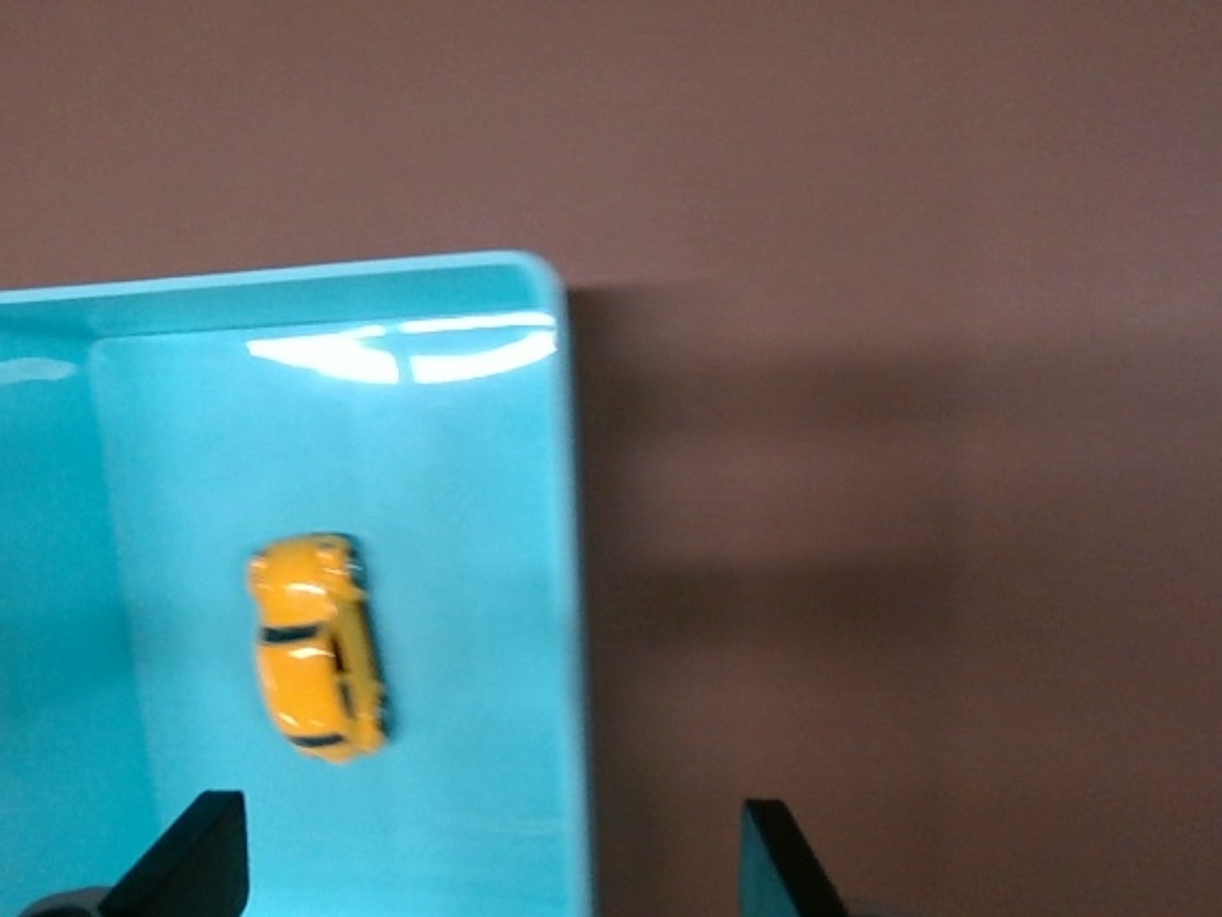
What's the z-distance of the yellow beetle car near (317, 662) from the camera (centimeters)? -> 35.8 centimeters
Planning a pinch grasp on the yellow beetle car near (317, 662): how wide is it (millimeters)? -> 48 millimeters
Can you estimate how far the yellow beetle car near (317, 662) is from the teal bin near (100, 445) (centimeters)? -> 15.3 centimeters
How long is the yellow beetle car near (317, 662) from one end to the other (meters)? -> 0.103 meters
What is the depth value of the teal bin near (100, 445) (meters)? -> 0.394 meters
